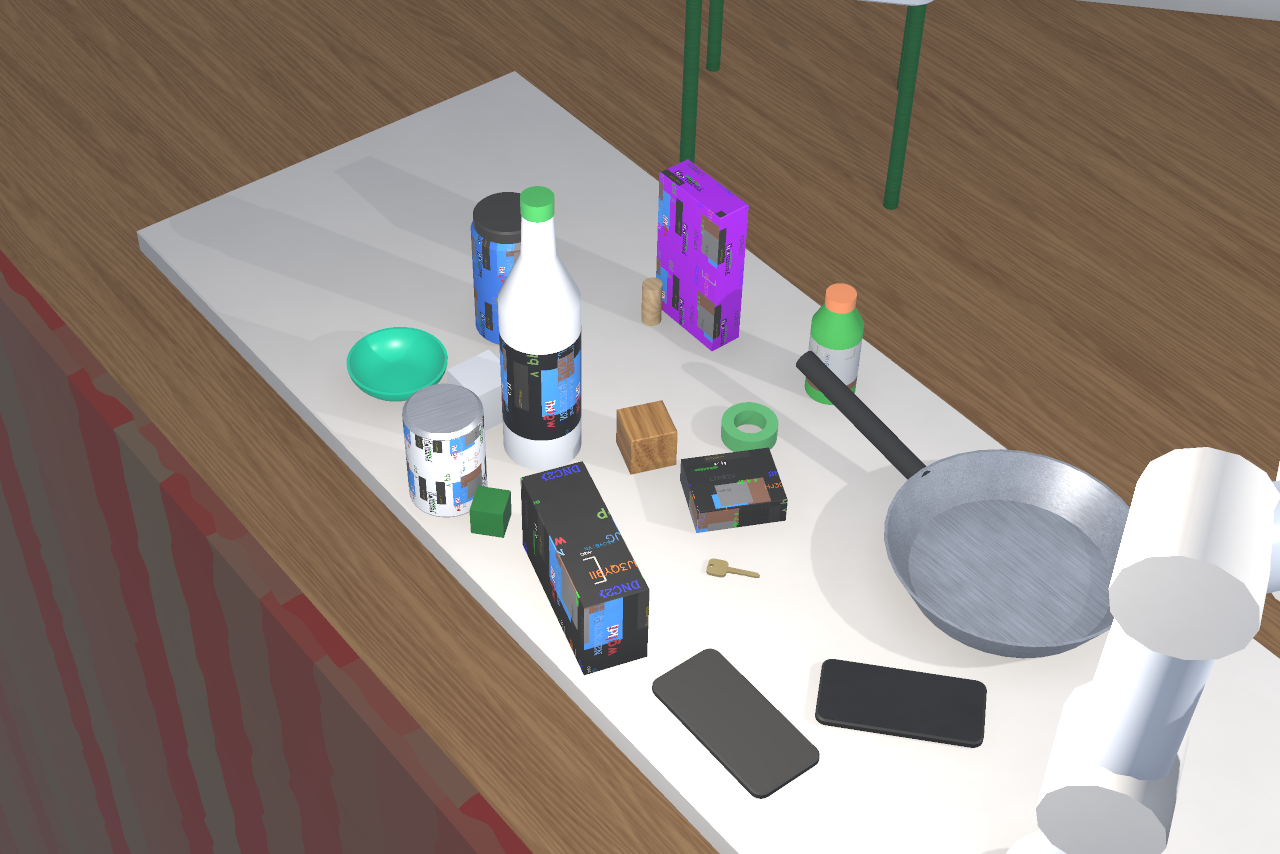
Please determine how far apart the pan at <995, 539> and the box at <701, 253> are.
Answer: About 0.40m.
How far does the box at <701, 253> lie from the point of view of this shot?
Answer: About 1.92m.
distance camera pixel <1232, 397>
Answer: About 3.21m.
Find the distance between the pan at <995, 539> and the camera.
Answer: About 1.81m.
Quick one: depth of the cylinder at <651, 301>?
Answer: About 1.99m.
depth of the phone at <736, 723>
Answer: About 1.64m.
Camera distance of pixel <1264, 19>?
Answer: About 4.03m.
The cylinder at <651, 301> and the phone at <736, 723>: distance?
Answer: About 0.52m.
